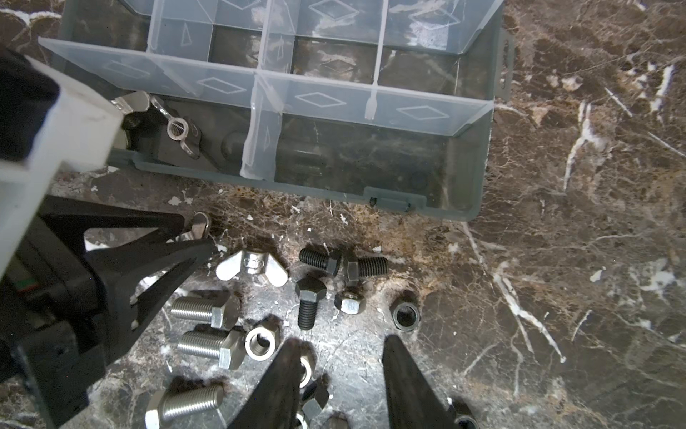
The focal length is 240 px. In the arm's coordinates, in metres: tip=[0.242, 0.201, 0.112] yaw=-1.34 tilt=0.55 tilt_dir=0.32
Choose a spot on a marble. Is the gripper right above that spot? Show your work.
Marble: at (548, 286)
Where the gripper would land: (349, 295)
Offset right in the picture ≈ 0.159 m
Offset up in the picture ≈ 0.005 m
Picture right, in the arm's axes = (cos(yaw), sin(yaw)) = (cos(-1.34), sin(-1.34)) = (0.229, -0.973)
Picture up, in the arm's axes = (-sin(yaw), cos(yaw)) = (0.973, 0.229)
Move = offset right * picture right + offset up * picture up = 0.159 * (0.229, -0.973) + 0.005 * (0.973, 0.229) = (0.041, -0.154) m
Goal = tip + move = (0.242, 0.201) + (0.041, -0.154) = (0.283, 0.047) m
Distance to move = sqrt(0.041^2 + (-0.154)^2) = 0.159 m
Lined up (within 0.02 m)? 0.159 >= 0.02, so no
